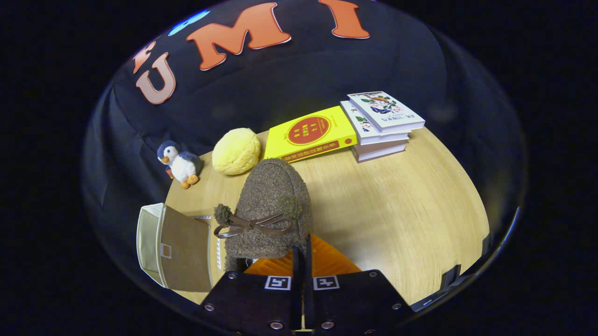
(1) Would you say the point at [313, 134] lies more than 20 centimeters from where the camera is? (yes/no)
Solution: yes
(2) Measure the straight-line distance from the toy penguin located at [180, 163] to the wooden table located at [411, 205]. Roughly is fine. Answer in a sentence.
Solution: Measured in 3D, the distance from the toy penguin located at [180, 163] to the wooden table located at [411, 205] is 76 centimeters.
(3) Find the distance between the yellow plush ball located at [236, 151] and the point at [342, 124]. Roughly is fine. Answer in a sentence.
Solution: The 3D distance between the yellow plush ball located at [236, 151] and the point at [342, 124] comes to 31 centimeters.
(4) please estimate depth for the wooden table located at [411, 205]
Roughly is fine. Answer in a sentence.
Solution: The range from the camera to the wooden table located at [411, 205] is 27 centimeters.
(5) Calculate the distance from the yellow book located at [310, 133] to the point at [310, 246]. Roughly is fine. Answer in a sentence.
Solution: From the yellow book located at [310, 133] to the point at [310, 246] it is 38 centimeters.
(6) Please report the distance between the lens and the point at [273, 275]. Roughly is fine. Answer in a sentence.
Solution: The point at [273, 275] is at a depth of 7 centimeters.
